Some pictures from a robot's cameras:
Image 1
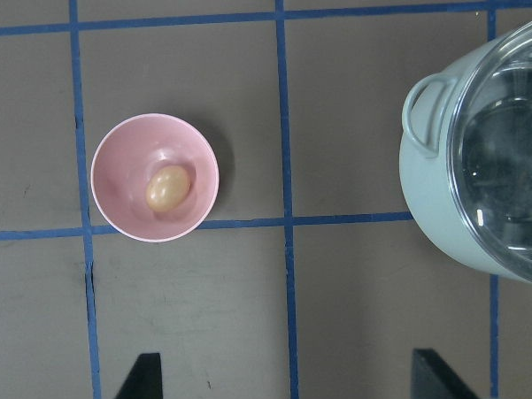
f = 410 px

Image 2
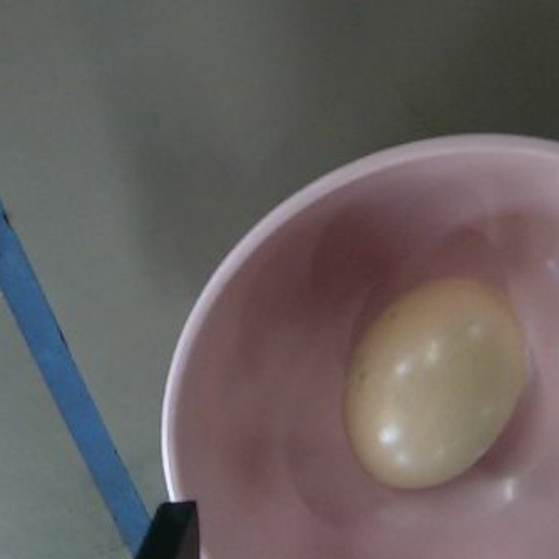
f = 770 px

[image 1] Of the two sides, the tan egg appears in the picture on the left.
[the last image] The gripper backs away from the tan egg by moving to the left.
